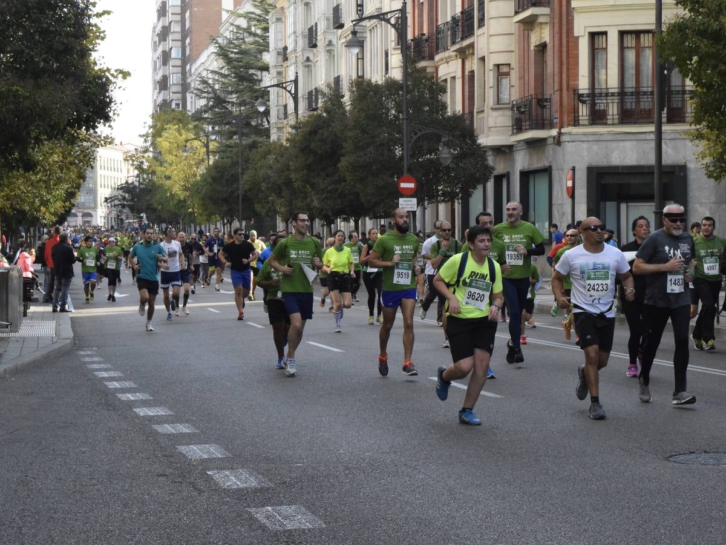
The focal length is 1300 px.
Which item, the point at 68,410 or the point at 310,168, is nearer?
the point at 68,410

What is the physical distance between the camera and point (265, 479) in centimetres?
784

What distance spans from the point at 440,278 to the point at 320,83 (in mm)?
60804

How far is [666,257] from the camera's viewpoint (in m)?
11.3

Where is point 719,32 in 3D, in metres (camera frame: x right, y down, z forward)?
(5.34, -3.59, 19.34)

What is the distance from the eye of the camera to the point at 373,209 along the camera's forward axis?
4097 cm

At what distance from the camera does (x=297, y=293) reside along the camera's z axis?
14260 mm

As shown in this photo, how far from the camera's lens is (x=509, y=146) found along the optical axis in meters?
40.8

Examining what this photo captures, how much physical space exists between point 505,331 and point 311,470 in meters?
13.0

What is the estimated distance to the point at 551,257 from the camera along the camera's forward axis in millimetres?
25597

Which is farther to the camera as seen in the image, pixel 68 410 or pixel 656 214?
pixel 656 214

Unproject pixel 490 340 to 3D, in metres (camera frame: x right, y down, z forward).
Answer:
(1.03, 0.54, 10.43)

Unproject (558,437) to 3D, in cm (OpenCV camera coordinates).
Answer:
(143, 120, 942)

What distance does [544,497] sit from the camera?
7.21m

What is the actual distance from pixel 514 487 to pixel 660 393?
4.98m

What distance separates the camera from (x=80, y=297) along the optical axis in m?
36.8

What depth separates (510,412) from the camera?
10845mm

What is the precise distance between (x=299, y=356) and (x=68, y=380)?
337cm

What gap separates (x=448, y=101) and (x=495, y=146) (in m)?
6.39

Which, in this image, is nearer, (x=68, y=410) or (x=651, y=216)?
(x=68, y=410)

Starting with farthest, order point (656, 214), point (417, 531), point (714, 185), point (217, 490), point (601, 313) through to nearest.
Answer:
point (714, 185)
point (656, 214)
point (601, 313)
point (217, 490)
point (417, 531)

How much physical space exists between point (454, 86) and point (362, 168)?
8.54 m

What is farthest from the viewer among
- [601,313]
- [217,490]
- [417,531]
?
[601,313]
